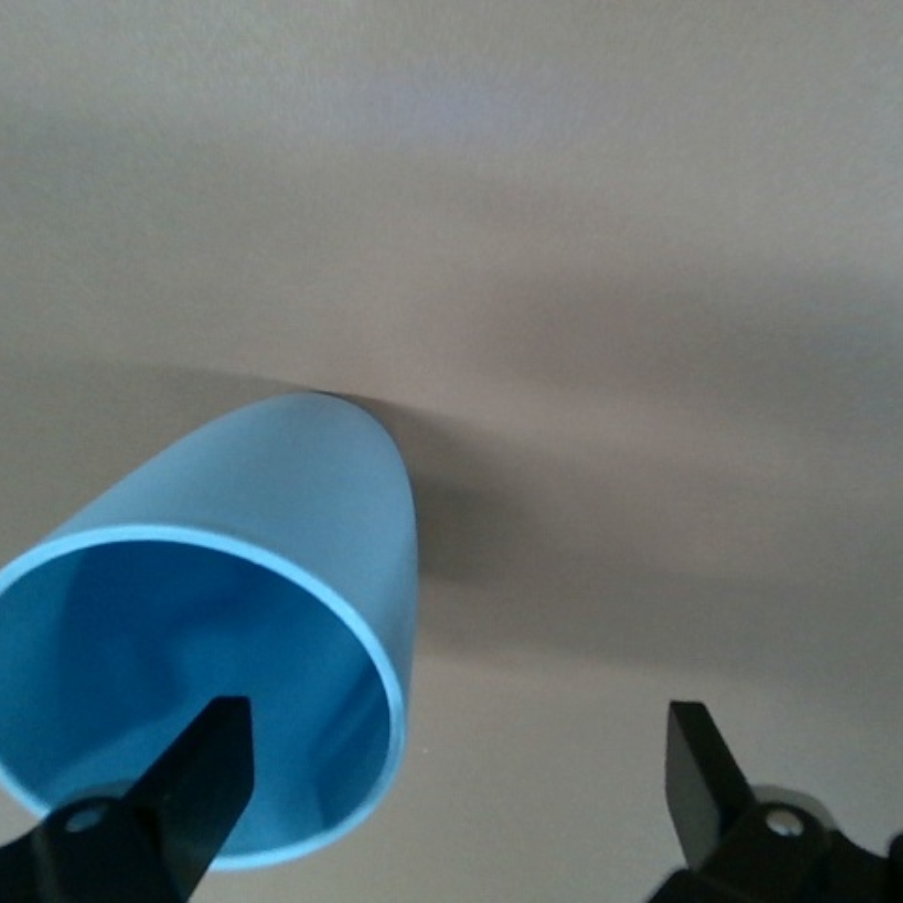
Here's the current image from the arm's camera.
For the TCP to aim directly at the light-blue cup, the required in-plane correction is 81mm to the left and 17mm up.
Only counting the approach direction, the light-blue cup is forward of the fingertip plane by 10mm.
